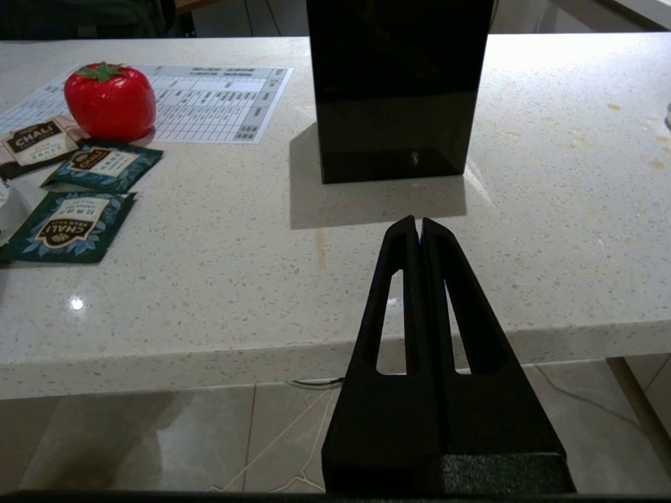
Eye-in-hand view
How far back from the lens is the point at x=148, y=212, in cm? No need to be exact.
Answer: 40 centimeters.
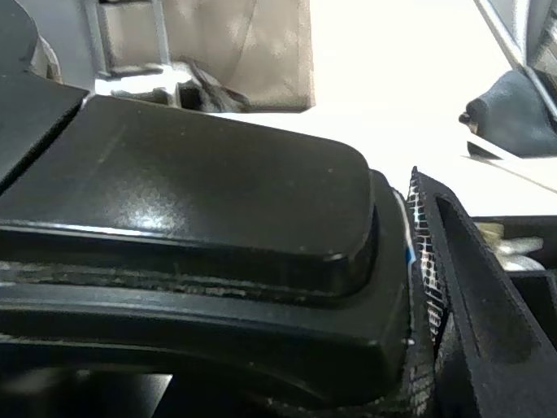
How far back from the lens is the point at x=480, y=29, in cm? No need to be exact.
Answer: 70 centimeters.
